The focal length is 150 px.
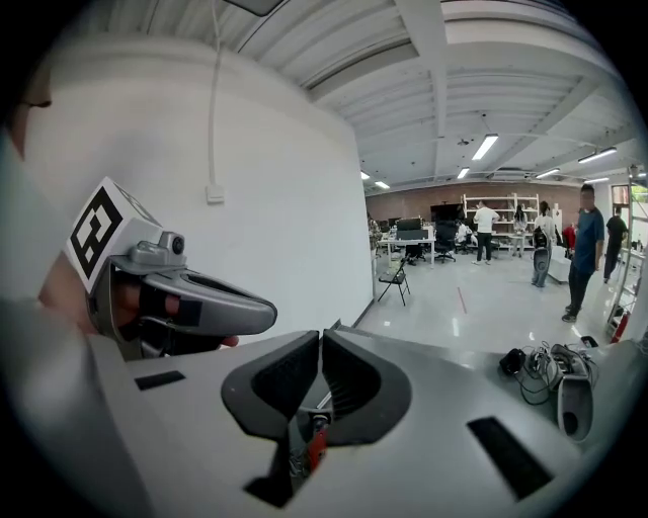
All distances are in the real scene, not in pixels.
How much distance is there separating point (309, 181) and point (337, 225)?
21.28 inches

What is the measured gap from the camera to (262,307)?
0.118 metres

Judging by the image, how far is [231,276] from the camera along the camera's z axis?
748 millimetres

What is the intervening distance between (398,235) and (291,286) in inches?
142.27

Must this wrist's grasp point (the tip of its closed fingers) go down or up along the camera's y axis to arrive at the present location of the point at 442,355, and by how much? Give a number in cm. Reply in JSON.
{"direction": "down", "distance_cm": 76.4}

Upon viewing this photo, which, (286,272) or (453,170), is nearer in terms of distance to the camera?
(286,272)

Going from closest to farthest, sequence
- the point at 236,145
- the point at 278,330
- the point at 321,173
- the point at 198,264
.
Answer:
the point at 198,264 → the point at 236,145 → the point at 278,330 → the point at 321,173

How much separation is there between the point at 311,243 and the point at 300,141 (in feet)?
2.927

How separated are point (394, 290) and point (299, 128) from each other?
9.603 feet

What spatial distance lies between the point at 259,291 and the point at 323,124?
1.763 meters

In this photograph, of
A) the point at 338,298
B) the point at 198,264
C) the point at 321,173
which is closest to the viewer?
the point at 198,264

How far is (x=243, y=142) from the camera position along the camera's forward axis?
2.447 feet

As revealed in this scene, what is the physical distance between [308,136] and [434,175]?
189.78 inches

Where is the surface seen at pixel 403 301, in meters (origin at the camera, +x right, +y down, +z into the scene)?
(1.259, 0.754, 2.258)

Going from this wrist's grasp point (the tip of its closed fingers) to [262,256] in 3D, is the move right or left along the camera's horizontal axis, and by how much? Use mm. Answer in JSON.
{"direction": "left", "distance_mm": 380}

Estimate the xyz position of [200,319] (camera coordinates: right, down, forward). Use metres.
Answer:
(-0.082, 0.042, 0.080)

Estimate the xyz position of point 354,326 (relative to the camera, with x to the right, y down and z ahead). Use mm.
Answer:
(399, 962, 1944)

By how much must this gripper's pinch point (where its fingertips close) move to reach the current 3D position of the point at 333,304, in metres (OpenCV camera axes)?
(0.091, 0.445, 1.416)

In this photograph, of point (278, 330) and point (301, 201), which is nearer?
point (278, 330)

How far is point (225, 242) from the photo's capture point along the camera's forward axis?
0.721m

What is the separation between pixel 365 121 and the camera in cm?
185.9

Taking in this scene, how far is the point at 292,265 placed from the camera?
43.18 inches

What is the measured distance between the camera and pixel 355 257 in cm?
191.7

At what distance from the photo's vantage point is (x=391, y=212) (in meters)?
4.995

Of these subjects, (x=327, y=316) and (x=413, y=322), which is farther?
(x=413, y=322)

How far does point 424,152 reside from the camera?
2.868 metres

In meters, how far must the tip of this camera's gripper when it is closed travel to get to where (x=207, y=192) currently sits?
0.865
